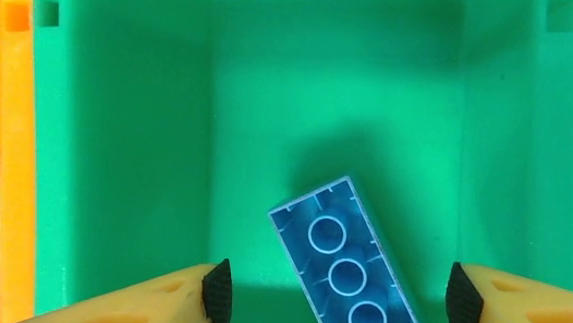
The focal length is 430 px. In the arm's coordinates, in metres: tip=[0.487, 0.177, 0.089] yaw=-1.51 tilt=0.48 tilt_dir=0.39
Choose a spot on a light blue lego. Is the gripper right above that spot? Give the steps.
Light blue lego: pixel (349, 288)
Where the gripper would land: (364, 223)
Error right in the picture ≈ -0.004 m
Error up in the picture ≈ -0.020 m
Picture right, in the arm's axes = (cos(yaw), sin(yaw)) = (cos(-1.51), sin(-1.51)) = (0.061, -0.998)
Picture up, in the arm's axes = (-sin(yaw), cos(yaw)) = (0.998, 0.061)
Move = error right * picture right + error up * picture up = -0.004 * (0.061, -0.998) + (-0.020) * (0.998, 0.061) = (-0.020, 0.003) m
Goal = tip + move = (0.487, 0.177) + (-0.020, 0.003) = (0.467, 0.180) m
Distance to move = sqrt((-0.020)^2 + 0.003^2) = 0.02022 m
Lined up (within 0.02 m)? 0.02022 >= 0.02, so no
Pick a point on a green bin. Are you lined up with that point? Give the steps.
Green bin: pixel (119, 131)
Where the gripper would land: (364, 223)
Error right in the picture ≈ -0.064 m
Error up in the picture ≈ 0.033 m
Picture right, in the arm's axes = (cos(yaw), sin(yaw)) = (cos(-1.51), sin(-1.51)) = (0.061, -0.998)
Picture up, in the arm's axes = (-sin(yaw), cos(yaw)) = (0.998, 0.061)
Move = error right * picture right + error up * picture up = -0.064 * (0.061, -0.998) + 0.033 * (0.998, 0.061) = (0.029, 0.066) m
Goal = tip + move = (0.487, 0.177) + (0.029, 0.066) = (0.516, 0.243) m
Distance to move = sqrt(0.029^2 + 0.066^2) = 0.072 m
Lined up (within 0.02 m)? 0.072 >= 0.02, so no
